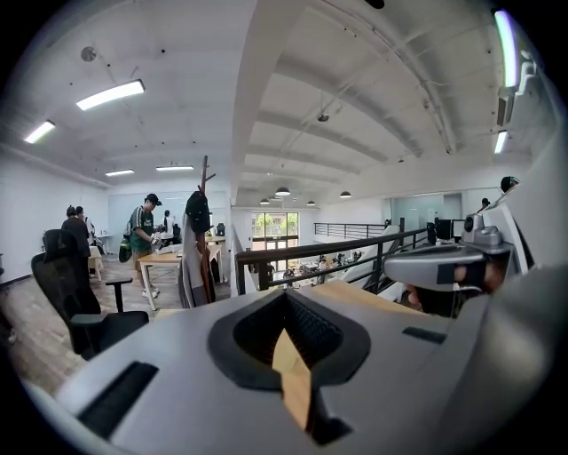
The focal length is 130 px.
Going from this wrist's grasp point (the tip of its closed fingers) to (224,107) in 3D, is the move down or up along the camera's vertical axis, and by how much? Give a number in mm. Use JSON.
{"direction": "up", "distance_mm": 2532}

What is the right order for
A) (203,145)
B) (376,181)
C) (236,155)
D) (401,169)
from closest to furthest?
1. (236,155)
2. (203,145)
3. (401,169)
4. (376,181)

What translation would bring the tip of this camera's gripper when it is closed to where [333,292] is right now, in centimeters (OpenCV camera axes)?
(31.4, 37.8, 63.6)

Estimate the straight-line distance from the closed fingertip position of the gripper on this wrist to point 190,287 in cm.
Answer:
104.1

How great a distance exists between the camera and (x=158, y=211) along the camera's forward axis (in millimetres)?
3552

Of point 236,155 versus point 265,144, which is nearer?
point 236,155

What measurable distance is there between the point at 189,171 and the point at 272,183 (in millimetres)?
3770

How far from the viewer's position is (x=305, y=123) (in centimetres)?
299.7

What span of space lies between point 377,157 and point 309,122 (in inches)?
127.25

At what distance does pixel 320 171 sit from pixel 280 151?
7.329ft

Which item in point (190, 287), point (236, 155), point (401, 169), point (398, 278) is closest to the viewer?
point (398, 278)

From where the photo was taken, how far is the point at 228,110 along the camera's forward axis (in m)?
2.283

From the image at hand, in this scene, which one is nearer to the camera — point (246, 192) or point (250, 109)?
point (250, 109)

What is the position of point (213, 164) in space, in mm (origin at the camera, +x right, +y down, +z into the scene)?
(-2536, -2193, 4402)

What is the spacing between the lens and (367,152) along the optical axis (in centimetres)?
394.0

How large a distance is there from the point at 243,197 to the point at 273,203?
5.252ft

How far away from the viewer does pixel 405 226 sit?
4.362 metres

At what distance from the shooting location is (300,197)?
7028 millimetres

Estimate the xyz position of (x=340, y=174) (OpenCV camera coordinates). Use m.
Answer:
(2.879, -2.414, 6.002)

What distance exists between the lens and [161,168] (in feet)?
9.658

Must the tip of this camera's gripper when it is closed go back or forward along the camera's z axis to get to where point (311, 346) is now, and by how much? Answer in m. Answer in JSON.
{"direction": "back", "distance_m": 0.045}

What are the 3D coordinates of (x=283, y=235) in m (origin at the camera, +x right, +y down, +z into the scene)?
(0.101, 0.660, 7.151)

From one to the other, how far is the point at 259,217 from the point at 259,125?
15.175 feet

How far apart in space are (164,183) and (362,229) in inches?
326.72

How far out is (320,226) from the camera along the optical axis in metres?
7.010

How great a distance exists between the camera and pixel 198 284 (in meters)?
0.825

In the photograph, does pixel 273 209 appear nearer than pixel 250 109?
No
